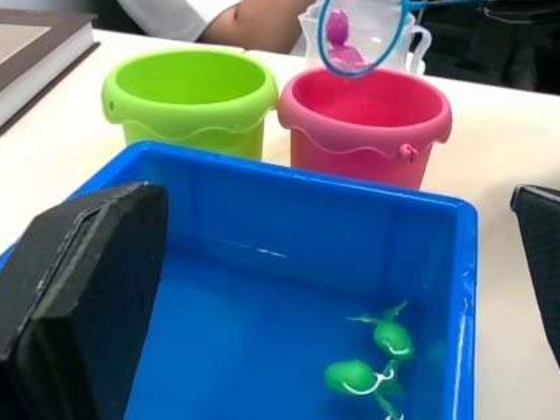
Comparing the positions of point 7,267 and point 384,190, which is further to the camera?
point 384,190

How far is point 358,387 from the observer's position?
0.760 feet

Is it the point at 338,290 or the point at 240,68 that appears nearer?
the point at 338,290

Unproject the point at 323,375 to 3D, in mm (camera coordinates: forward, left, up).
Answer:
(263, -22, -84)

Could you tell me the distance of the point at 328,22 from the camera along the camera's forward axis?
38.0cm

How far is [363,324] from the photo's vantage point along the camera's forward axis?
0.29 m

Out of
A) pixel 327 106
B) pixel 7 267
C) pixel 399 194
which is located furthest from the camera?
pixel 327 106

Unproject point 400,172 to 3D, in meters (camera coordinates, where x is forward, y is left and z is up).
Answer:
(0.330, -0.076, 0.024)

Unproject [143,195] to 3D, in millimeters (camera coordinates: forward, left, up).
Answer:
(84, 22, 2)

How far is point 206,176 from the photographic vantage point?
1.022 ft

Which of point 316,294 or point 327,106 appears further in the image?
point 327,106

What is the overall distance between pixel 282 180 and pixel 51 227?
8.95 inches

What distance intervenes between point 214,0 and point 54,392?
862mm

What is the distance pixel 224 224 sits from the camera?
1.044ft

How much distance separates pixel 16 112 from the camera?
0.53 meters

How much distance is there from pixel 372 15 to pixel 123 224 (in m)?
0.34

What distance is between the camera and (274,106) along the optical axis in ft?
1.20

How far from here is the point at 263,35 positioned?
2.726 ft

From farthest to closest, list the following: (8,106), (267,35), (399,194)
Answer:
(267,35) → (8,106) → (399,194)

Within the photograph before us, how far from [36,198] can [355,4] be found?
281mm

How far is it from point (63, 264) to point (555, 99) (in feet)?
2.16

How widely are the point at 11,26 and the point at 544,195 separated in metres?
0.70

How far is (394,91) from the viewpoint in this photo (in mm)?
388
